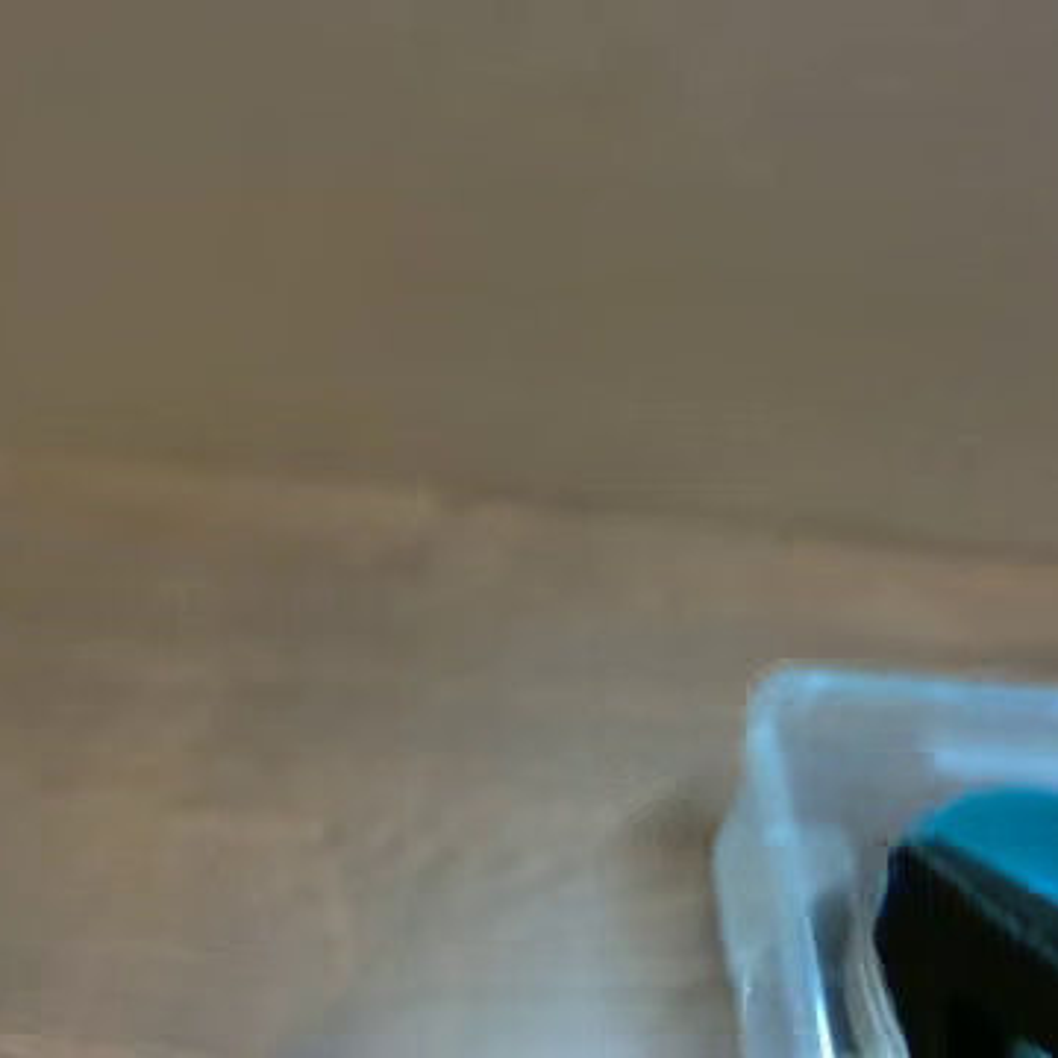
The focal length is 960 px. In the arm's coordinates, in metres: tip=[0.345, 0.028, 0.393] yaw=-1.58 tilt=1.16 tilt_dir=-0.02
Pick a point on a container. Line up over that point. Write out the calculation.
Container: at (871, 745)
Going straight down, the gripper lands: below the image
Gap right in the image ≈ 0.215 m
Gap up in the image ≈ 0.173 m
Image right, in the arm's axes = (cos(yaw), sin(yaw)) = (cos(-1.58), sin(-1.58)) = (-0.009, -1.000)
Image up, in the arm's axes = (-sin(yaw), cos(yaw)) = (1.000, -0.009)
Move = gap right · image right + gap up · image up = 0.215 · (-0.009, -1.000) + 0.173 · (1.000, -0.009) = (0.171, -0.217) m
Target = tip + move = (0.345, 0.028) + (0.171, -0.217) = (0.516, -0.189) m
Length of the move = √(0.171² + (-0.217)²) = 0.276 m
Already lined up (within 0.02 m)? 0.276 ≥ 0.02, so no
